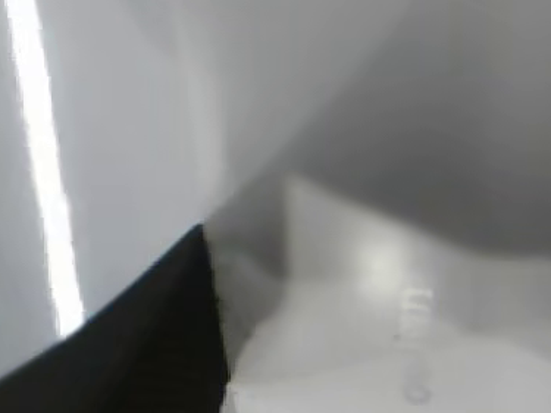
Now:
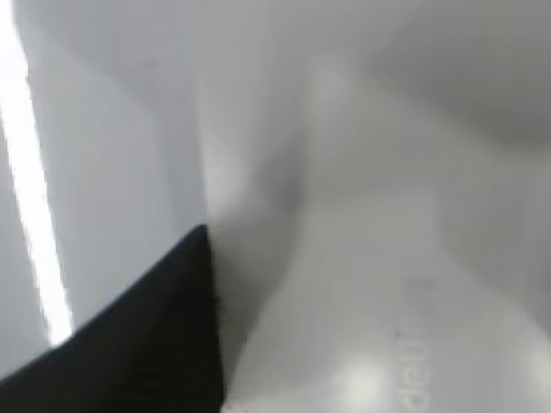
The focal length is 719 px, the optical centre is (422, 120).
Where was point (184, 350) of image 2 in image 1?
on the gripper
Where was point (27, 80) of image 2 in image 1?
out of view
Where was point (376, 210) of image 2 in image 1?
out of view
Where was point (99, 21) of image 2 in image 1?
out of view
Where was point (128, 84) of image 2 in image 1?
out of view
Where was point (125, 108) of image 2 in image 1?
out of view
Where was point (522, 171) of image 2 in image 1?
out of view
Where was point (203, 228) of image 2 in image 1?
on the gripper
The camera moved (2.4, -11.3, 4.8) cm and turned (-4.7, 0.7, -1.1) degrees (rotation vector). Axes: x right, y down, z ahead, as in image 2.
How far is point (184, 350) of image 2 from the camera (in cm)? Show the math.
Same point in image 1: it moves with the camera, so can't triangulate
Depth ≈ 9.5 cm
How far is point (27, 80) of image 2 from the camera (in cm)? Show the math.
Same point in image 1: out of view, so can't triangulate
Depth ≈ 14.9 cm
